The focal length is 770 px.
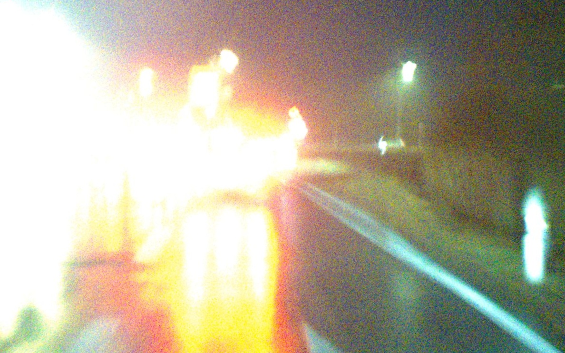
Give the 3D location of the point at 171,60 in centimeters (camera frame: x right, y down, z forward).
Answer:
(-967, -962, 6670)

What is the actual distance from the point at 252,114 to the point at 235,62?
4.62 metres

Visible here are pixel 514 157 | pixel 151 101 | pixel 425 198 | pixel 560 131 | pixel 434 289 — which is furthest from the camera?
pixel 151 101

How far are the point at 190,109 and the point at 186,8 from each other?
8.40 meters

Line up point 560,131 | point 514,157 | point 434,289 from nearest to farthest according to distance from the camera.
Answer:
point 434,289 → point 560,131 → point 514,157

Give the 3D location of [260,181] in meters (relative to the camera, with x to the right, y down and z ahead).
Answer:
(-0.47, 0.11, 16.64)

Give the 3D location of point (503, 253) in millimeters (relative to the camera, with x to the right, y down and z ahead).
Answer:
(2833, 933, 9867)

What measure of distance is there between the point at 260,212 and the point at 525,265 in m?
8.64

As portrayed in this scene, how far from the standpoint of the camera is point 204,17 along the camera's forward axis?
66586 mm

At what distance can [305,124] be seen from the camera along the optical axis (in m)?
69.9

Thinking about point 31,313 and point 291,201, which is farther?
point 291,201

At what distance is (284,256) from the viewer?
9.56 metres

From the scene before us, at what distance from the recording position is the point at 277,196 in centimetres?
1653

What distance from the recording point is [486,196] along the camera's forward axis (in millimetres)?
16577

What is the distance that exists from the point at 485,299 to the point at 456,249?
3.24 m

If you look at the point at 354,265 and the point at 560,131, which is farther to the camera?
the point at 560,131

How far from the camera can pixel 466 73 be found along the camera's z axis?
2063 centimetres

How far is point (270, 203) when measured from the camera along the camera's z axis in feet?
53.2

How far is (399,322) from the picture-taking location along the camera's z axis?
6.28 metres

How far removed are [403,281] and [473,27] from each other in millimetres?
15367

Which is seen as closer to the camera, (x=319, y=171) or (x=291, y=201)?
(x=291, y=201)

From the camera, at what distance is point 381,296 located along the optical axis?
23.5ft

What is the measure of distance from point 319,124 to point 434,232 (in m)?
58.1
